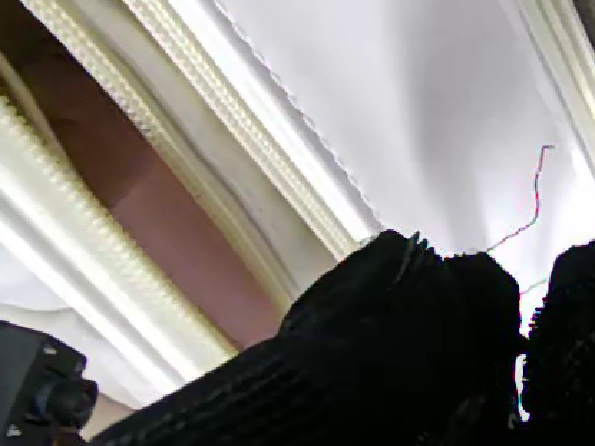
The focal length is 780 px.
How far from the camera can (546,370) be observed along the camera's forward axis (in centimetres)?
9.5

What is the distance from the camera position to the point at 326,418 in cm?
7.1

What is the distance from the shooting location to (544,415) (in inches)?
3.69

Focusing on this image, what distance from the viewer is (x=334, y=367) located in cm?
7.5

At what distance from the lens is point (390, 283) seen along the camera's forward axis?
88 millimetres

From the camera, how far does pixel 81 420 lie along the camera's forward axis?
11.45 inches

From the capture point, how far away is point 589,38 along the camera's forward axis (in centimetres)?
16.7

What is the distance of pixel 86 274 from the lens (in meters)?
0.126
